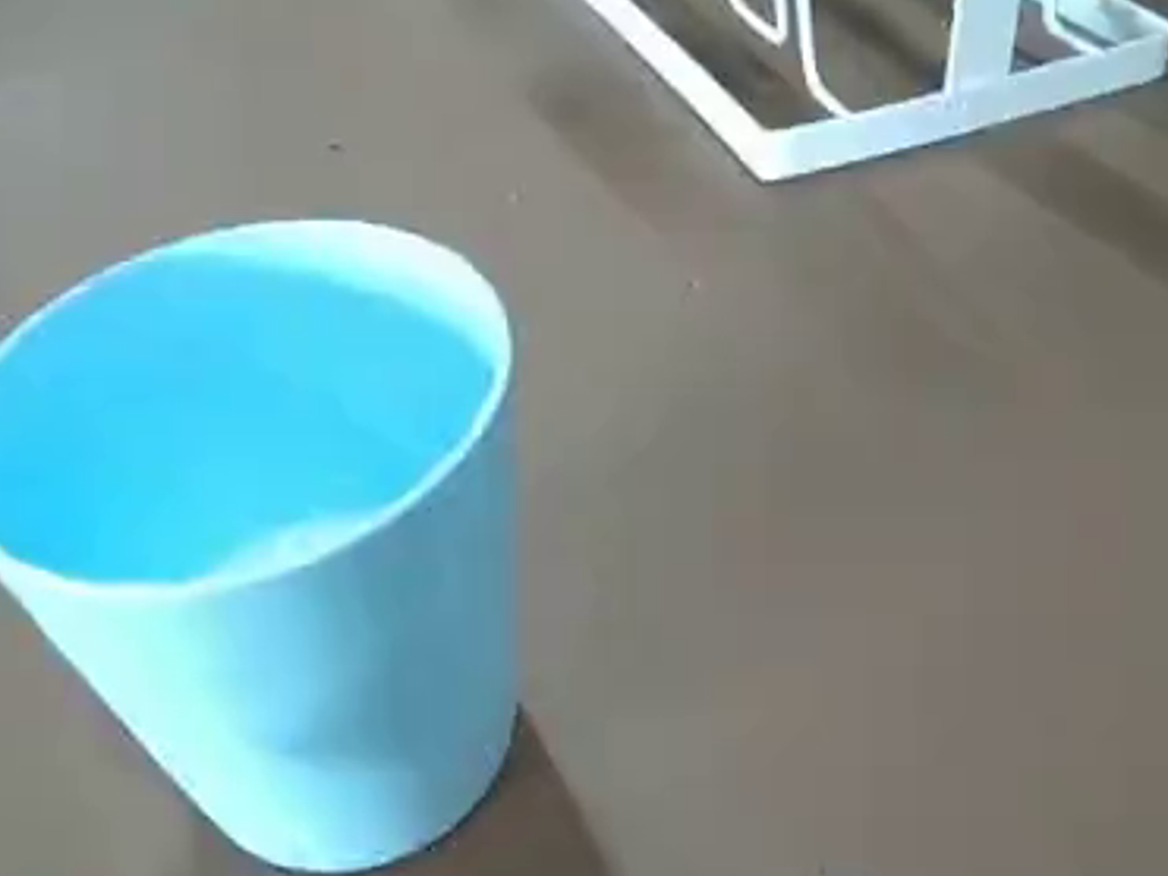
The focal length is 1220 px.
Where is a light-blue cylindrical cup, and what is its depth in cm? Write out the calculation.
Pixel: (231, 471)
Edge pixels: (223, 232), (233, 840)
Span in pixels = √((233 - 223)² + (840 - 232)²) = 608 px
Actual span ≈ 9.8 cm
Distance from the camera = focal length · actual span / span in pixels = 1220 · 9.8 / 608 = 19.7 cm
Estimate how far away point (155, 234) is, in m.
0.361
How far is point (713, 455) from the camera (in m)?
0.262
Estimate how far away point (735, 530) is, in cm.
24.5
